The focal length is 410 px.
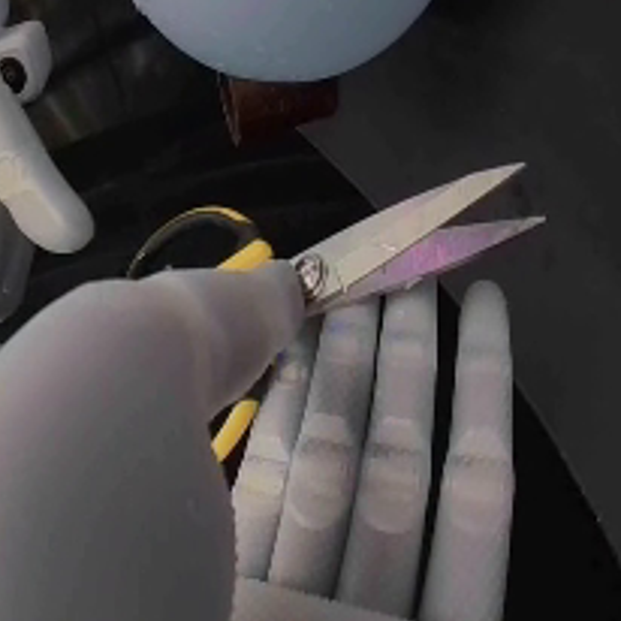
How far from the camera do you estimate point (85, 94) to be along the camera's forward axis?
3.529 ft

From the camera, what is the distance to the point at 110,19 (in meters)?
0.961

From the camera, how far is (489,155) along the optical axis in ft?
0.802

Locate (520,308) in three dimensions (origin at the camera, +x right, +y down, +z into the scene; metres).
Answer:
(0.132, -0.004, 0.247)

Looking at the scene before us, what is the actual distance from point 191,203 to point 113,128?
0.383 meters

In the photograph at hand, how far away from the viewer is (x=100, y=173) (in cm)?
116.3

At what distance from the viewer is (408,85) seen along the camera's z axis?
0.305 metres

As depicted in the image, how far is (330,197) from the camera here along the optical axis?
100.8 centimetres

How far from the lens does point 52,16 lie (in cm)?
92.1

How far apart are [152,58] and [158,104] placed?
11.5 cm

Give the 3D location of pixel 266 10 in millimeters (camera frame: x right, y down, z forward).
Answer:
(-12, -99, 155)

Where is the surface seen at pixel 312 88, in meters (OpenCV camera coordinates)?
(0.009, -0.179, 0.402)

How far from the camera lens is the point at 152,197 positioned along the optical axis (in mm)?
1099

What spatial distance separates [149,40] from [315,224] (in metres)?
0.643

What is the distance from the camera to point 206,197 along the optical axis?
42.16 inches
